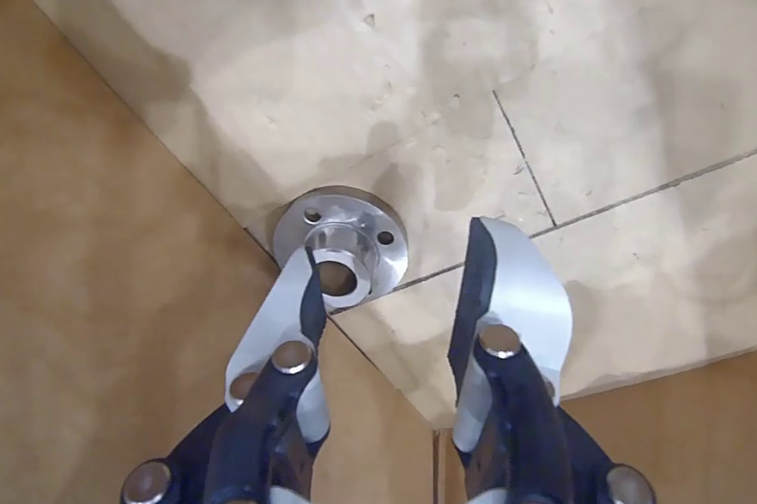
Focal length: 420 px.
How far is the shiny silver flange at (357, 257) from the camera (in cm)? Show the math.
Actual size ~ 5.8 cm
Edge pixels: (296, 199), (391, 289)
Size in pixels = sqrt((391 - 296)**2 + (289 - 199)**2) = 131 px
Distance = focal length * actual size / size in pixels = 420 * 5.8 / 131 = 18.6 cm
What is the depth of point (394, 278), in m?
0.188
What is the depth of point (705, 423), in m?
0.201
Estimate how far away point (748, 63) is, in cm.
13.6
